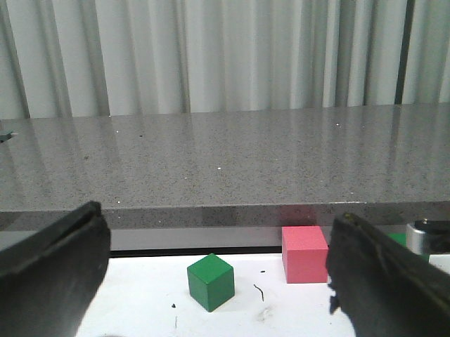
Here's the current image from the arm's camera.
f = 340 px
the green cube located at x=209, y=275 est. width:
2.9 in.
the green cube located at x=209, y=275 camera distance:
18.6 in.
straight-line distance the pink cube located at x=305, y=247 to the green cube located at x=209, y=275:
5.6 in.
